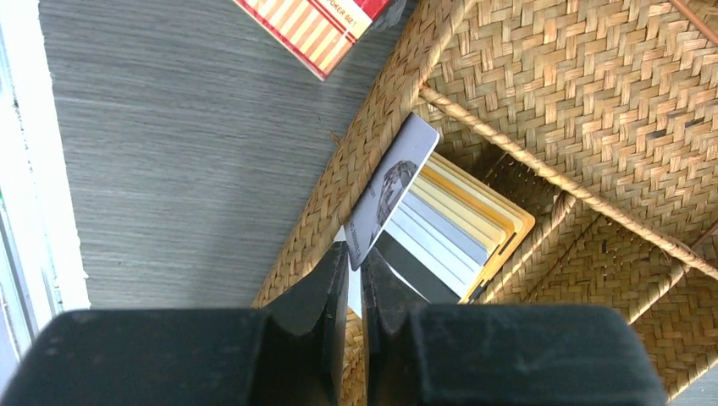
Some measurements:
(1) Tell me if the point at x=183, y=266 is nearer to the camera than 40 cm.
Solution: yes
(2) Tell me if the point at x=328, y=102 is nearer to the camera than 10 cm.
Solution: no
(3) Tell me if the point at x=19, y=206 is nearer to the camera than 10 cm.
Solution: no
